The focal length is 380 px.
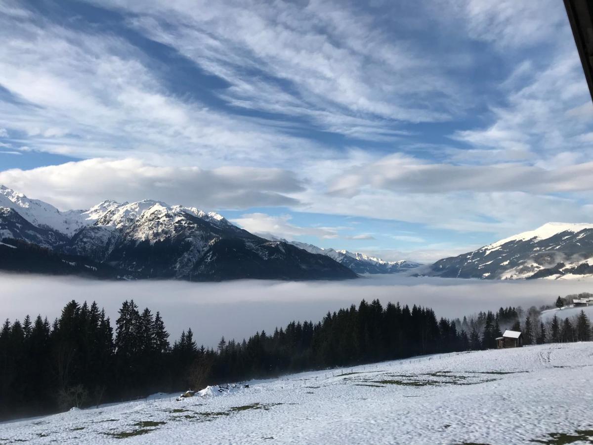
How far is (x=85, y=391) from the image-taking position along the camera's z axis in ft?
216

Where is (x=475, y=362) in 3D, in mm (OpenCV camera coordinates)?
(31896, 25014, 67062)

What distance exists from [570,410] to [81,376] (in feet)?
251

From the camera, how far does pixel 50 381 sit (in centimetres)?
6762

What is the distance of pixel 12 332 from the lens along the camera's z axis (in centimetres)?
6756

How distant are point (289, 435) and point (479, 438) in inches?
440

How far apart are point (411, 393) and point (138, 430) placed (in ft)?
90.2

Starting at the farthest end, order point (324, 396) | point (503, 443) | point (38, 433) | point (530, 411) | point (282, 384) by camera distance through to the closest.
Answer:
1. point (282, 384)
2. point (324, 396)
3. point (38, 433)
4. point (530, 411)
5. point (503, 443)

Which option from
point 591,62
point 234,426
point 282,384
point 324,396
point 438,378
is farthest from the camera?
point 282,384

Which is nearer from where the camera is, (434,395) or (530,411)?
(530,411)

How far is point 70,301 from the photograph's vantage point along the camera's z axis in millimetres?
78188

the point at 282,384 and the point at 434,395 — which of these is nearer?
the point at 434,395

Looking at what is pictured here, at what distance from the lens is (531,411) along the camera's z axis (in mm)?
24391

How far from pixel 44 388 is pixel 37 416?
6.02 meters

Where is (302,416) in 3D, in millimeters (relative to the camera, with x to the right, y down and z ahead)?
(485, 16515, 32062)

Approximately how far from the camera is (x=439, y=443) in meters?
18.9

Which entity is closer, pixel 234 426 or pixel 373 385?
pixel 234 426

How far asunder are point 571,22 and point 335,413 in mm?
33541

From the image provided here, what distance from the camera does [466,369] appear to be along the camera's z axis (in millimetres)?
61000

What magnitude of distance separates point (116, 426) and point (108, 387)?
154 feet

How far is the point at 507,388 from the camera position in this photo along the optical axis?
35656mm

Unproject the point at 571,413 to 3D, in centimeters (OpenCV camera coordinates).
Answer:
(1710, 1185, 2336)

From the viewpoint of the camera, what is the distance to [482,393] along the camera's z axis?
33.6m
